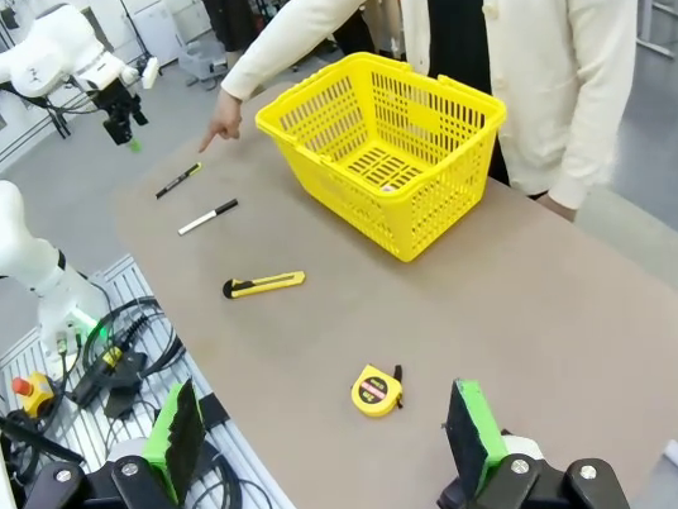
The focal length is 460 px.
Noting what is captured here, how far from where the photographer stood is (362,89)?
842 millimetres

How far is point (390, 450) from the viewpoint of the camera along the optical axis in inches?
21.46

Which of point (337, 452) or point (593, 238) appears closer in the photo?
point (337, 452)

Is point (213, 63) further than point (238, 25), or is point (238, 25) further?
point (213, 63)

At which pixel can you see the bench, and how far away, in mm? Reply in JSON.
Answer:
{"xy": [521, 313], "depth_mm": 619}

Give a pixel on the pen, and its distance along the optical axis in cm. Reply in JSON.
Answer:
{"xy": [177, 181], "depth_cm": 101.9}

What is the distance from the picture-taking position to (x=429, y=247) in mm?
732

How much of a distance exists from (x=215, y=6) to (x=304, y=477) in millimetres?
2521

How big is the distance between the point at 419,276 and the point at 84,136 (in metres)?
3.672

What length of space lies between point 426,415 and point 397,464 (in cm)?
7.3

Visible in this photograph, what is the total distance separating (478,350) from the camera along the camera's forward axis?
1.978 feet

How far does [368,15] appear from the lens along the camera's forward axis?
2364 mm

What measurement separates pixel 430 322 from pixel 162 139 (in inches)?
110.33

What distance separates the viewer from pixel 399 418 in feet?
1.869

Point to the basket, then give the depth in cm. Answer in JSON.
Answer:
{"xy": [382, 147], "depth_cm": 90.3}

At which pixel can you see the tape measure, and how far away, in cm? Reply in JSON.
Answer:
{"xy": [377, 393], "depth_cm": 57.6}

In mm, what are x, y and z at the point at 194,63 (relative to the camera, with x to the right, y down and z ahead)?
(-1149, -1526, 3342)

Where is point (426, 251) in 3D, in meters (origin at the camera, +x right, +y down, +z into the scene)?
(0.141, -0.005, 0.729)

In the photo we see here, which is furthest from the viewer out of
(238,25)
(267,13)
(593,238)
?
(267,13)

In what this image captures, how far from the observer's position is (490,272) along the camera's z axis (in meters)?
0.675

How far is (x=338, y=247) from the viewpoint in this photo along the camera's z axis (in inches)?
30.61
